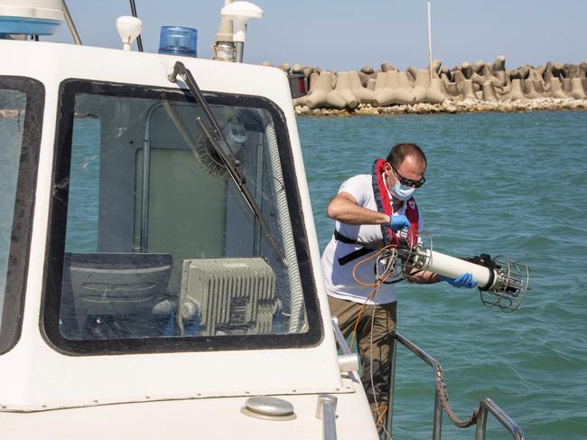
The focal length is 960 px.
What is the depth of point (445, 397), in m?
4.109
